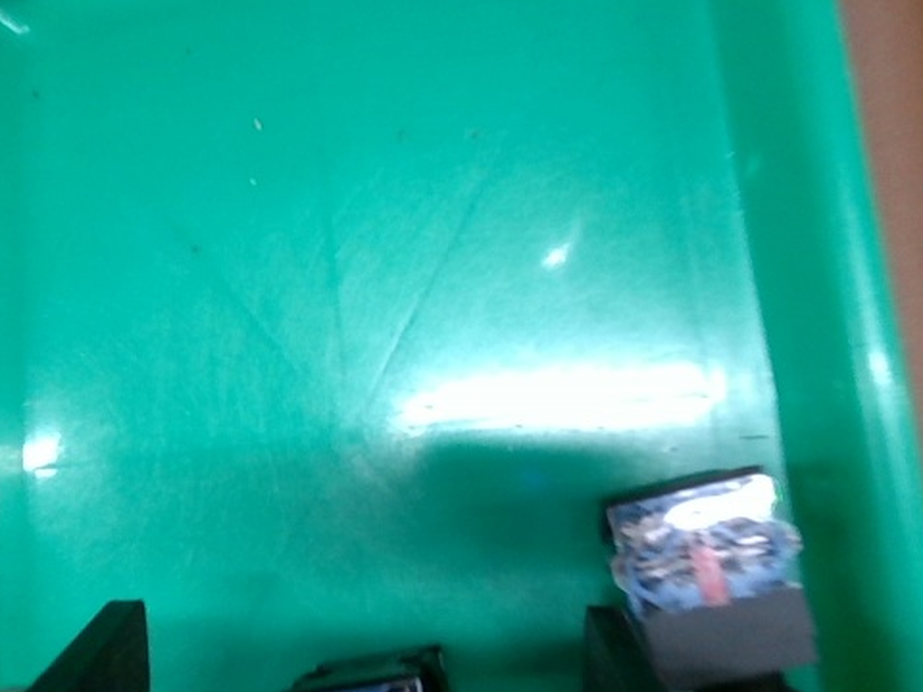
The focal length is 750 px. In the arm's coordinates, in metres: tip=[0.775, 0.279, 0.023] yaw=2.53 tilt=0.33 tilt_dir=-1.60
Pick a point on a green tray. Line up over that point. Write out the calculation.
Green tray: at (329, 237)
Going straight down, the gripper lands at: (396, 606)
Error right in the picture: about -0.018 m
Error up in the picture: about 0.097 m
Picture right, in the arm's axes = (cos(yaw), sin(yaw)) = (cos(2.53), sin(2.53)) = (-0.819, 0.574)
Picture up, in the arm's axes = (-sin(yaw), cos(yaw)) = (-0.574, -0.819)
Move = error right * picture right + error up * picture up = -0.018 * (-0.819, 0.574) + 0.097 * (-0.574, -0.819) = (-0.041, -0.090) m
Goal = tip + move = (0.775, 0.279) + (-0.041, -0.090) = (0.734, 0.189) m
Length of the move = sqrt((-0.041)^2 + (-0.090)^2) = 0.099 m
Lined up already (within 0.02 m)? 0.099 >= 0.02, so no
